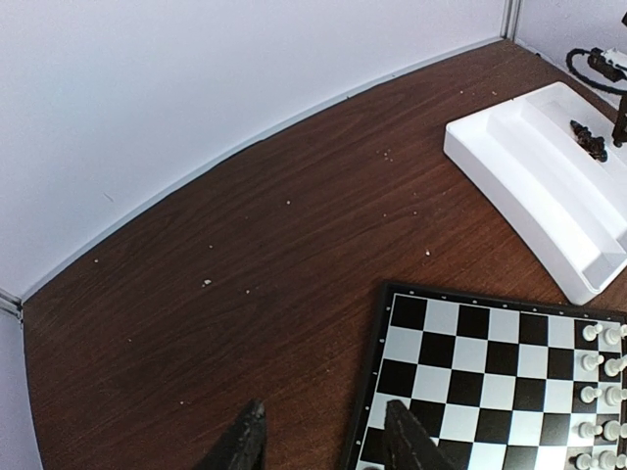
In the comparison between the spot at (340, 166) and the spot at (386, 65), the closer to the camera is the spot at (340, 166).
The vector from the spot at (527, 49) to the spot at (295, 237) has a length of 707 mm.
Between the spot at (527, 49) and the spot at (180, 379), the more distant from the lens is the spot at (527, 49).
